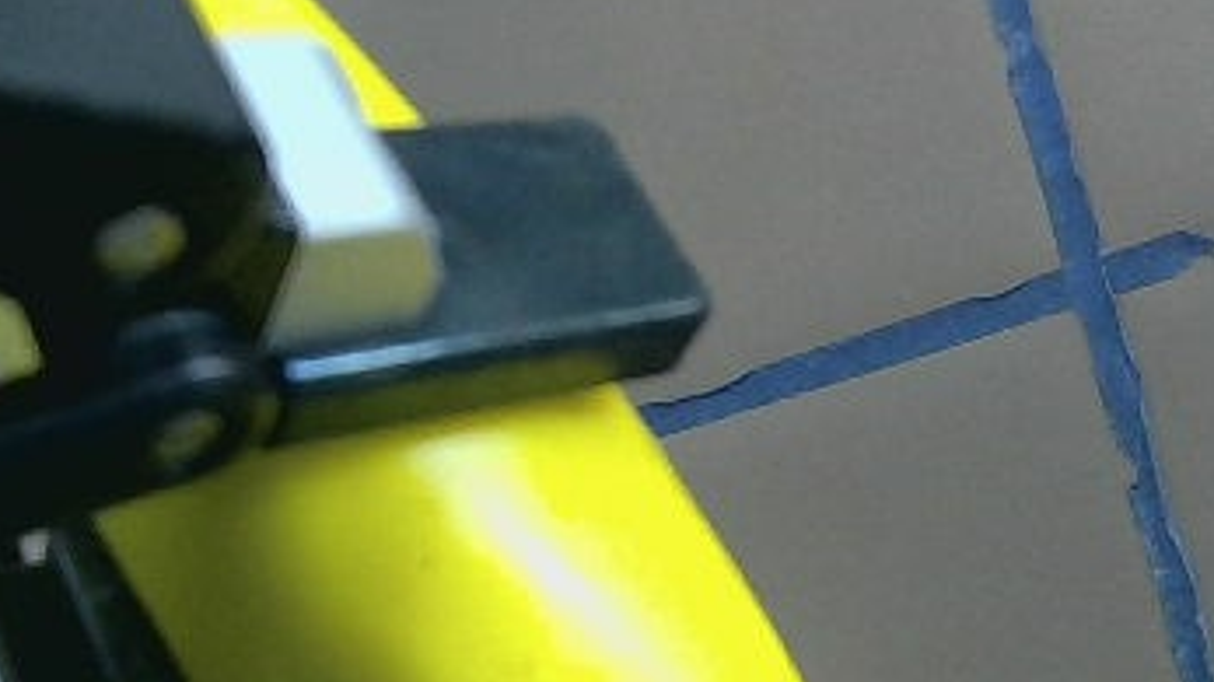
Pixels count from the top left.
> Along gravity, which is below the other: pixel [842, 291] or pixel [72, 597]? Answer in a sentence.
The one that's lower is pixel [842, 291].
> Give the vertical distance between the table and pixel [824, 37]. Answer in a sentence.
Relative to the table, the height of pixel [824, 37] is 0 inches.
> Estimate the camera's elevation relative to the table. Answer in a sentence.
The camera is 15 inches above the table.
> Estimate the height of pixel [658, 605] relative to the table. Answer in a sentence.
Measured up from the table, pixel [658, 605] is at 11 inches.
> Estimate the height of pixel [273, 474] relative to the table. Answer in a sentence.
Relative to the table, the height of pixel [273, 474] is 11 inches.
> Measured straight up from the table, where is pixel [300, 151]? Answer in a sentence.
Pixel [300, 151] is 12 inches above the table.
